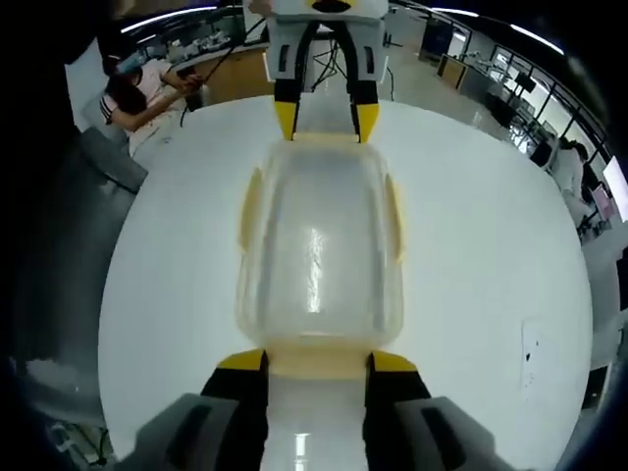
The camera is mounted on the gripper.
Prompt: is pixel (441, 223) further away than 40 cm from cam
Return a boolean.
Response: False

Prompt: Give me the range from the camera to pixel (351, 92).
Response: 13.8 cm.

Prompt: Find which of pixel (422, 204) and pixel (355, 322) lies farther from the camera.
Response: Pixel (422, 204).

Prompt: Report the depth value at pixel (349, 215).
Response: 17.3 cm.

Prompt: Which is at a greater distance from the camera, pixel (298, 79) or pixel (156, 247)?
Response: Pixel (156, 247).

Prompt: Now find how far pixel (422, 204) is from pixel (441, 223).
Response: 3.2 cm.

